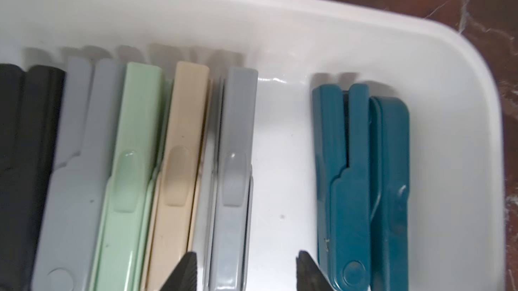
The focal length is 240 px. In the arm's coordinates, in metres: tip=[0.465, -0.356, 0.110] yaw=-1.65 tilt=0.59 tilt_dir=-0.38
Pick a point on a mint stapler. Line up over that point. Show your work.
Mint stapler: at (128, 176)
Where the gripper would land: (229, 225)
Offset right in the image ≈ -0.060 m
Offset up in the image ≈ 0.029 m
Image right, in the arm's axes = (cos(yaw), sin(yaw)) = (cos(-1.65), sin(-1.65)) = (-0.079, -0.997)
Image up, in the arm's axes = (-sin(yaw), cos(yaw)) = (0.997, -0.079)
Move = offset right × image right + offset up × image up = -0.060 × (-0.079, -0.997) + 0.029 × (0.997, -0.079) = (0.034, 0.058) m
New position = tip + move = (0.465, -0.356) + (0.034, 0.058) = (0.499, -0.298) m
Length of the move = √(0.034² + 0.058²) = 0.067 m
Lined up before the move (within 0.02 m)? 0.067 ≥ 0.02, so no
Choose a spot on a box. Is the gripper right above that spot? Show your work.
Box: at (385, 26)
Where the gripper would land: (229, 225)
Offset right in the image ≈ 0.087 m
Offset up in the image ≈ 0.111 m
Image right, in the arm's axes = (cos(yaw), sin(yaw)) = (cos(-1.65), sin(-1.65)) = (-0.079, -0.997)
Image up, in the arm's axes = (-sin(yaw), cos(yaw)) = (0.997, -0.079)
Move = offset right × image right + offset up × image up = 0.087 × (-0.079, -0.997) + 0.111 × (0.997, -0.079) = (0.104, -0.096) m
New position = tip + move = (0.465, -0.356) + (0.104, -0.096) = (0.569, -0.452) m
Length of the move = √(0.104² + (-0.096)²) = 0.142 m
Lined up (within 0.02 m)? 0.142 ≥ 0.02, so no
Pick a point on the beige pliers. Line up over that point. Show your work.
Beige pliers: at (178, 176)
Where the gripper would land: (229, 225)
Offset right in the image ≈ -0.031 m
Offset up in the image ≈ 0.029 m
Image right, in the arm's axes = (cos(yaw), sin(yaw)) = (cos(-1.65), sin(-1.65)) = (-0.079, -0.997)
Image up, in the arm's axes = (-sin(yaw), cos(yaw)) = (0.997, -0.079)
Move = offset right × image right + offset up × image up = -0.031 × (-0.079, -0.997) + 0.029 × (0.997, -0.079) = (0.031, 0.029) m
New position = tip + move = (0.465, -0.356) + (0.031, 0.029) = (0.496, -0.327) m
Length of the move = √(0.031² + 0.029²) = 0.042 m
Lined up before the move (within 0.02 m)? 0.042 ≥ 0.02, so no
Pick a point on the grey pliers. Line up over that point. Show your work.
Grey pliers: at (232, 176)
Where the gripper would land: (229, 225)
Offset right in the image ≈ 0.002 m
Offset up in the image ≈ 0.028 m
Image right, in the arm's axes = (cos(yaw), sin(yaw)) = (cos(-1.65), sin(-1.65)) = (-0.079, -0.997)
Image up, in the arm's axes = (-sin(yaw), cos(yaw)) = (0.997, -0.079)
Move = offset right × image right + offset up × image up = 0.002 × (-0.079, -0.997) + 0.028 × (0.997, -0.079) = (0.028, -0.004) m
New position = tip + move = (0.465, -0.356) + (0.028, -0.004) = (0.493, -0.360) m
Length of the move = √(0.028² + (-0.004)²) = 0.028 m
Lined up before the move (within 0.02 m)? 0.028 ≥ 0.02, so no
